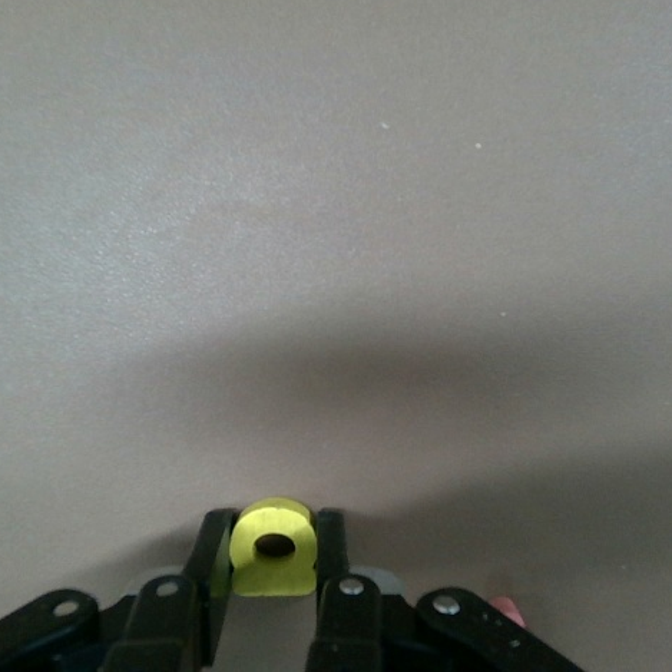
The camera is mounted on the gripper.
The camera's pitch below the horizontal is 85 deg.
